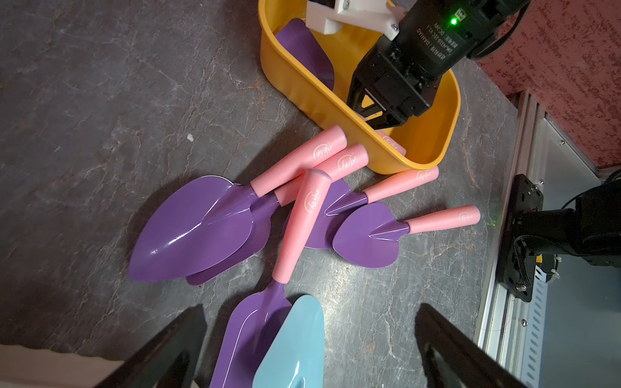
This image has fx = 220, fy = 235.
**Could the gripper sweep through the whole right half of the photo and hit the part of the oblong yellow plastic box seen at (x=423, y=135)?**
yes

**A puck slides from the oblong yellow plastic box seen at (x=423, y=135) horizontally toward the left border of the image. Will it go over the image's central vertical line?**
yes

